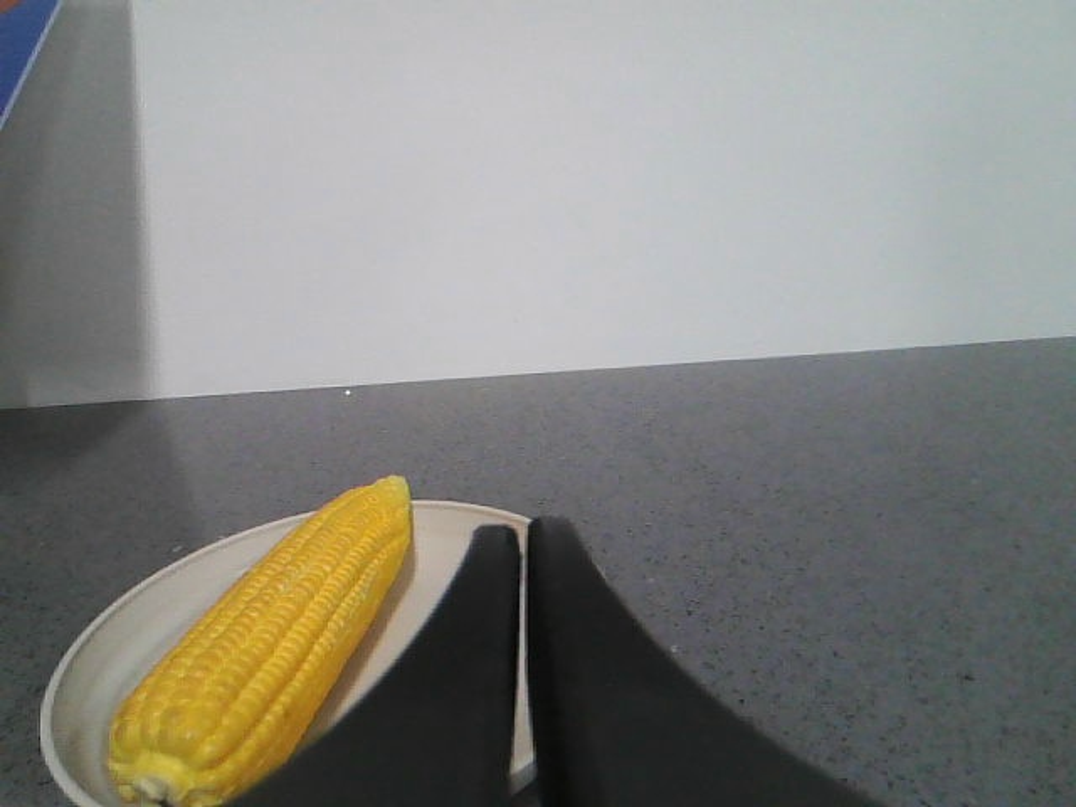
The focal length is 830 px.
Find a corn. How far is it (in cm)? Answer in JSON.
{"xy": [226, 706], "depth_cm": 24.0}
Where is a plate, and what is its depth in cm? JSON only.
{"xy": [147, 621], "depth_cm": 33.1}
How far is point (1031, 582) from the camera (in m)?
0.350
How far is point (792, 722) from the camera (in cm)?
28.0
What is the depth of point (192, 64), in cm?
60.5
